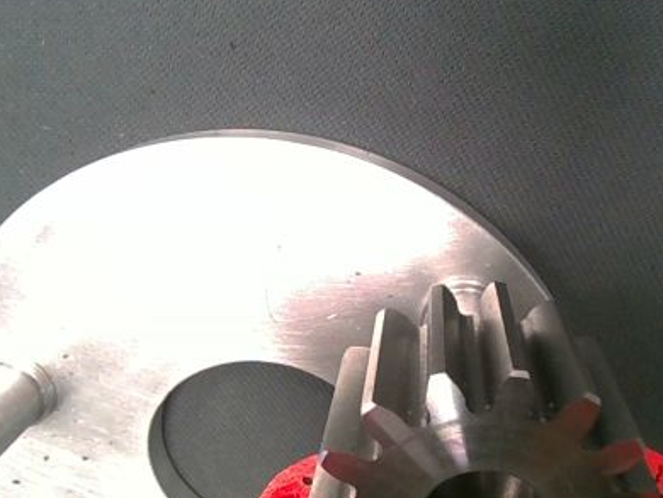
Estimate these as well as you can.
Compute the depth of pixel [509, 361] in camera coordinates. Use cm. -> 7.1 cm
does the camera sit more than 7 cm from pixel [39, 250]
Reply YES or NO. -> YES
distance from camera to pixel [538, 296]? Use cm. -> 12.2 cm
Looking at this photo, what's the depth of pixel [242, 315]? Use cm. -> 13.1 cm
